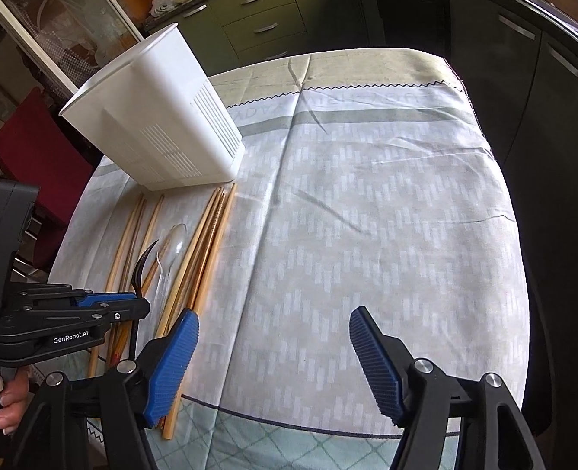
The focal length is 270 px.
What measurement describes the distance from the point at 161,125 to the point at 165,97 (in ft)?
0.106

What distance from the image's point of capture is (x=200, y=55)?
1.359m

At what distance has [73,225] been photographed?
347 mm

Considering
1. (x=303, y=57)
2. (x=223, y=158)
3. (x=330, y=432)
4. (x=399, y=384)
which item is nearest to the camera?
(x=399, y=384)

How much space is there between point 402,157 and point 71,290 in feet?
1.039

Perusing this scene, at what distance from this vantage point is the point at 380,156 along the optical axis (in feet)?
0.740

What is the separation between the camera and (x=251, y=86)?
35.0 centimetres

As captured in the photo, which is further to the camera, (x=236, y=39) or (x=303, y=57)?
(x=236, y=39)

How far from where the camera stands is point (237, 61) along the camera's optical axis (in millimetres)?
1464

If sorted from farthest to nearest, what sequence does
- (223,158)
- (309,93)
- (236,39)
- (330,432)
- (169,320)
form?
(236,39), (309,93), (223,158), (169,320), (330,432)

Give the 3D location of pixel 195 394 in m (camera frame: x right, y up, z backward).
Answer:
(-0.073, -0.126, -0.174)

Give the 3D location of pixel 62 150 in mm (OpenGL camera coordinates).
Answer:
(-1031, 410, -851)

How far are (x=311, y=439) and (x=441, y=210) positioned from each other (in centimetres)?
19.3

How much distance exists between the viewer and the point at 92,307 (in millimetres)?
142

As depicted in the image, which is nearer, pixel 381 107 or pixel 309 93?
pixel 381 107

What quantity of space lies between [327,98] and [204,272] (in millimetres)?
237

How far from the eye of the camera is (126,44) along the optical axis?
0.927m

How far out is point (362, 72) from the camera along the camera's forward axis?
29.6 cm

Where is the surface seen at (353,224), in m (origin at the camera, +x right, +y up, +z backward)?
(0.050, 0.008, -0.203)

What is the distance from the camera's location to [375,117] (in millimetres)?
251

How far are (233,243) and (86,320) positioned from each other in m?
0.137

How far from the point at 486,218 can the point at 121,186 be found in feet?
1.464

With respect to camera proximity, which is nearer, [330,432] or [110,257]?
[330,432]
